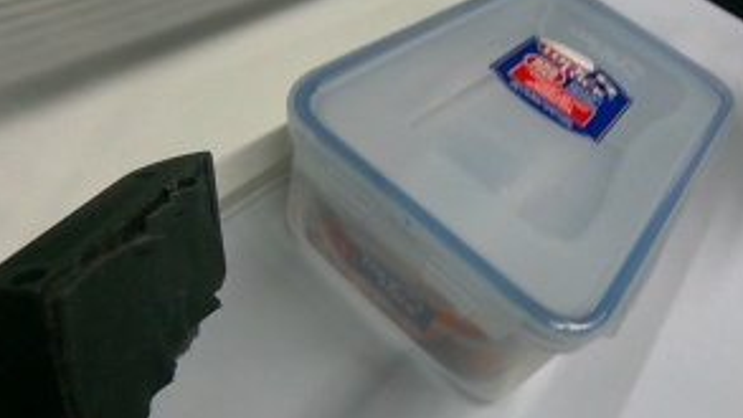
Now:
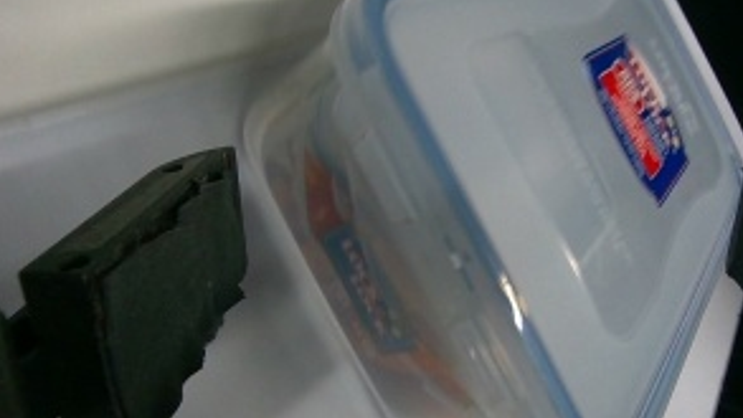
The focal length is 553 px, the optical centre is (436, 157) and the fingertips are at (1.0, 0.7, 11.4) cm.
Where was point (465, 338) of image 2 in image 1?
[432, 276]
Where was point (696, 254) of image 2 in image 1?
[660, 169]
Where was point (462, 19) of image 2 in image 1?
[379, 79]
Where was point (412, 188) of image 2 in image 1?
[358, 195]
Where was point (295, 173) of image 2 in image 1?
[320, 230]
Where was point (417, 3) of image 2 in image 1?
[336, 88]
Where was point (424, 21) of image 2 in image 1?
[347, 96]
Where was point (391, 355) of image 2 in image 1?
[428, 328]
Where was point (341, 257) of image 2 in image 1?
[367, 272]
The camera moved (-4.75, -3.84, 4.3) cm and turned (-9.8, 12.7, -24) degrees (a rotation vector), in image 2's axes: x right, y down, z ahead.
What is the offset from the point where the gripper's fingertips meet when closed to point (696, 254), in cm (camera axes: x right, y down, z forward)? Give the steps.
Same point in image 1: (660, 169)
Lens distortion: small
Corrected for the turn = (660, 169) rotated by (9.8, -12.7, 24) degrees = (526, 139)
Parallax in x = 526 - 696 = -170 px
Pixels from centre = 526 - 436 = 90 px
Depth = (focal length * move right - pixels from centre * move ahead) / parallax = (553 * (-4.75) - 90 * 4.3) / (-170) = (-2626.75 - 387) / (-170) = -3013.75 / (-170) = 17.7 cm
Right of the camera = (x - centre x) * depth / focal length = (696 - 436) * 17.7 / 553 = 8.3 cm
Down from the camera = (y - centre y) * depth / focal length = (254 - 157) * 17.7 / 553 = 3.1 cm
Offset = (right, down, depth) - fingertips = (8.3, 3.1, 17.7) - (1.0, 0.7, 11.4) = (7.3, 2.4, 6.3) cm
Is that point where the fingertips would close? no
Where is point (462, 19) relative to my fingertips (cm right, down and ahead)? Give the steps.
Same point in image 1: (379, 79)
Lens distortion: small
Corrected for the turn = (379, 79) rotated by (9.8, -12.7, 24) degrees = (310, -69)
Parallax in x = 310 - 462 = -152 px
Pixels from centre = 310 - 436 = -126 px
Depth = (focal length * move right - pixels from centre * move ahead) / parallax = (553 * (-4.75) - (-126) * 4.3) / (-152) = (-2626.75 - (-541.8)) / (-152) = -2084.95 / (-152) = 13.7 cm
Right of the camera = (x - centre x) * depth / focal length = (462 - 436) * 13.7 / 553 = 0.6 cm
Down from the camera = (y - centre y) * depth / focal length = (19 - 157) * 13.7 / 553 = -3.4 cm
Offset = (right, down, depth) - fingertips = (0.6, -3.4, 13.7) - (1.0, 0.7, 11.4) = (-0.4, -4.1, 2.3) cm
Is that point where the fingertips would close? no
